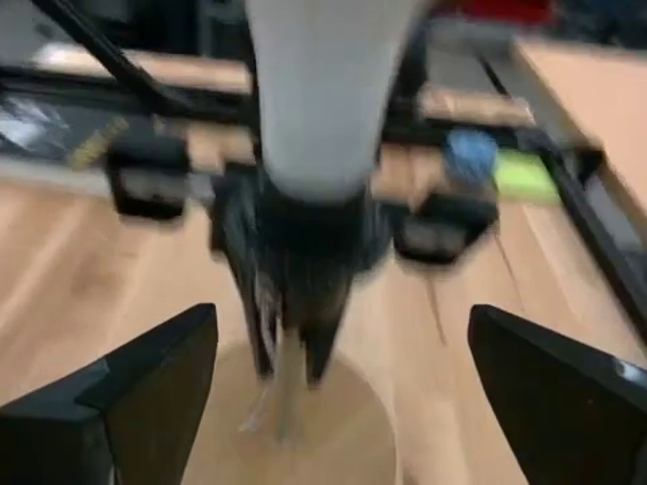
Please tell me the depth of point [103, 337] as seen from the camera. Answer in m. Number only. 0.321
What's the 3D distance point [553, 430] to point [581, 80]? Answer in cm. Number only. 87.5
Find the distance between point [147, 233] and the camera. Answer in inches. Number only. 15.9
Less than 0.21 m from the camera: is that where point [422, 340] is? no
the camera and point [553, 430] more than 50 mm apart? yes
